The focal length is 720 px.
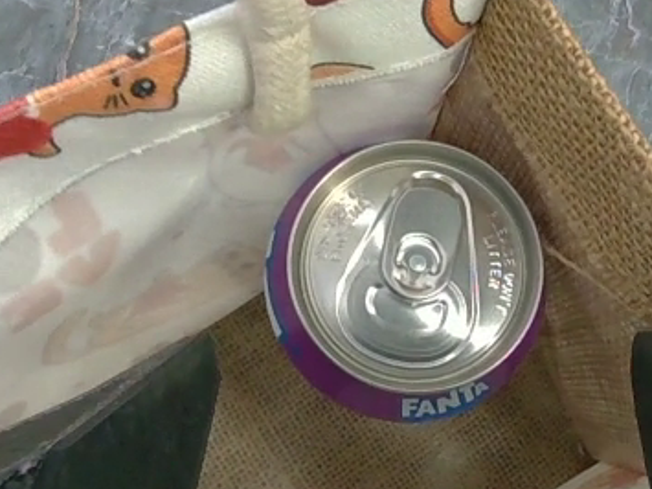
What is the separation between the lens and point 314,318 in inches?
5.79

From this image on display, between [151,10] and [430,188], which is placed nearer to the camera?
[430,188]

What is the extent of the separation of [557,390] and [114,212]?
0.493 ft

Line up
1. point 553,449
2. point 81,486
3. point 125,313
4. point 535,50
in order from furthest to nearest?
point 553,449
point 125,313
point 535,50
point 81,486

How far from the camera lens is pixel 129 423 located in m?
0.111

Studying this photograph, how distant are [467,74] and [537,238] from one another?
38mm

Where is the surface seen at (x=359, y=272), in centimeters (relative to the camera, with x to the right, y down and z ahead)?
(0.7, 0.6, 14.8)

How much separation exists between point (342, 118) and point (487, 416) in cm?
13.9

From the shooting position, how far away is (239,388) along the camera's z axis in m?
0.254

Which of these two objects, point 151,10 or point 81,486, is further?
point 151,10

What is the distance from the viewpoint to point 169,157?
15.4 cm

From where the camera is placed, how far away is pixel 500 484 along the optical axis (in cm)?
24.3

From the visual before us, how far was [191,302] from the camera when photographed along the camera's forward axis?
22.9 centimetres

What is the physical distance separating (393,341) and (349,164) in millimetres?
38

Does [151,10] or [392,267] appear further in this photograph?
[151,10]

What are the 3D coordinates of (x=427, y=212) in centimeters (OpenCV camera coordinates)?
(2.2, -0.7, 15.1)

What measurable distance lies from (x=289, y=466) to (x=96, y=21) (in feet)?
0.588

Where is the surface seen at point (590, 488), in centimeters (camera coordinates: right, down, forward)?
(8.1, 7.5, 20.9)

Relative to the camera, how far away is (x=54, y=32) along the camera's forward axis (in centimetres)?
28.4

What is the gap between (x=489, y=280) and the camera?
0.148 metres

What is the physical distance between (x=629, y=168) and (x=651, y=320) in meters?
0.033

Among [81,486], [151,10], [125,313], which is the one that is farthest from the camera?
[151,10]

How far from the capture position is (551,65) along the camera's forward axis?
0.130 m
